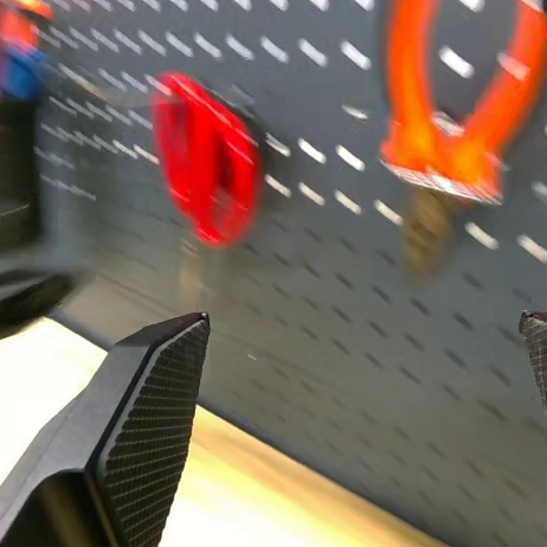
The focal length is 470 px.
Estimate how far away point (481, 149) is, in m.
0.191
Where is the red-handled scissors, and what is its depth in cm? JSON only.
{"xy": [208, 148], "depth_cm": 25.9}
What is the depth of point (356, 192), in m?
0.233
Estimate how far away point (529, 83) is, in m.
0.176
